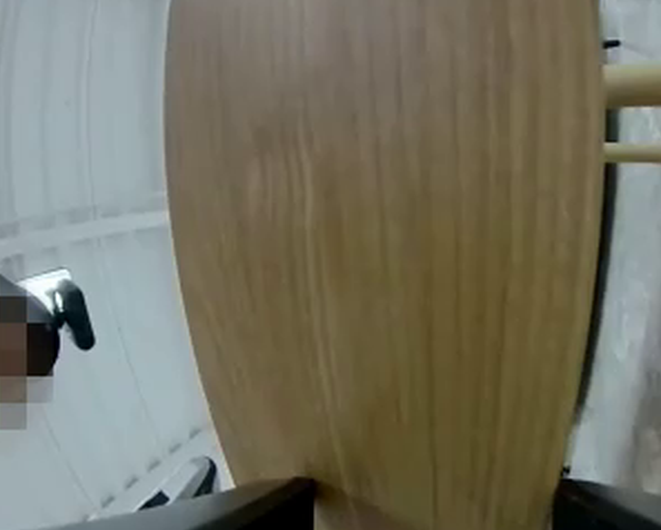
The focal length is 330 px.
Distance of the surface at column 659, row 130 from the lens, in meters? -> Close to 0.540 m.
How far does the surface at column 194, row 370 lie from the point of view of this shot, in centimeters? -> About 293.8 cm from the camera.
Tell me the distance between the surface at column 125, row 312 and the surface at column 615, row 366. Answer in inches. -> Looks like 114.7 in.
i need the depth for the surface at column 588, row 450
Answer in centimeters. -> 85.3 cm from the camera.
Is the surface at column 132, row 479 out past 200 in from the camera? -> No.
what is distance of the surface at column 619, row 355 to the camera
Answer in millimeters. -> It's 715 mm away.
